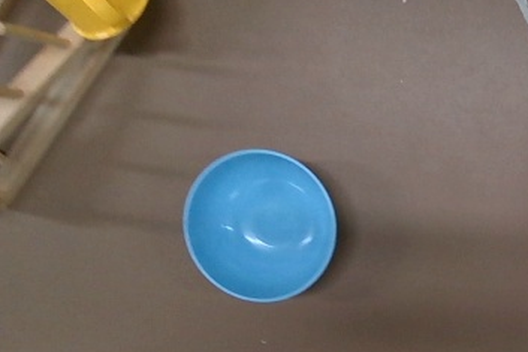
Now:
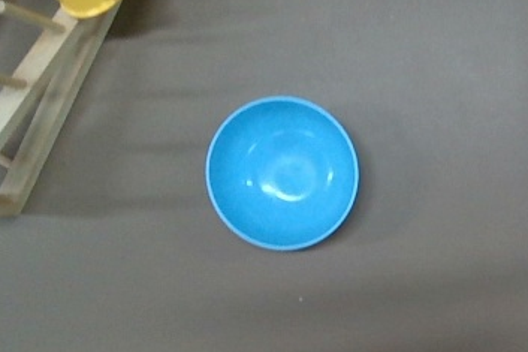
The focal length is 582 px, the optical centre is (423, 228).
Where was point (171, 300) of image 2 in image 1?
[137, 319]
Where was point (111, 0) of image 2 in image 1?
[118, 28]
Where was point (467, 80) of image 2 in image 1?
[467, 158]
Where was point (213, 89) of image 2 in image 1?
[211, 121]
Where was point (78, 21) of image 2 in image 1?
[84, 40]
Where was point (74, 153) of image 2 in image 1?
[66, 160]
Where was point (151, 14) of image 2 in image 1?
[163, 36]
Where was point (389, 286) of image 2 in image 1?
[352, 347]
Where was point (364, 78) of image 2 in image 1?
[363, 138]
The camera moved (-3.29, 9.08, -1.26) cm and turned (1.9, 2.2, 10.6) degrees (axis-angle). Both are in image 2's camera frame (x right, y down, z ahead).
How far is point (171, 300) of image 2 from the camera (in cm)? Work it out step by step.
Match in image 1: (137, 319)
Lens distortion: small
With the camera's turn undone = (137, 319) rotated by (-1.9, -2.2, -10.6) degrees = (131, 395)
Disparity in y = 395 - 300 = 95 px
Pixels from centre = 395 - 228 = 167 px
Depth = (focal length * move down - pixels from centre * move ahead) / disparity = (582 * 9.08 - 167 * (-1.26)) / 95 = (5284.56 - (-210.42)) / 95 = 5494.98 / 95 = 57.8 cm
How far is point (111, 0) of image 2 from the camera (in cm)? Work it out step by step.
Match in image 1: (118, 28)
Lens distortion: small
With the camera's turn undone = (118, 28) rotated by (-1.9, -2.2, -10.6) degrees = (61, 107)
Disparity in y = 107 - 0 = 107 px
Pixels from centre = 107 - 228 = -121 px
Depth = (focal length * move down - pixels from centre * move ahead) / disparity = (582 * 9.08 - (-121) * (-1.26)) / 107 = (5284.56 - 152.46) / 107 = 5132.1 / 107 = 48.0 cm
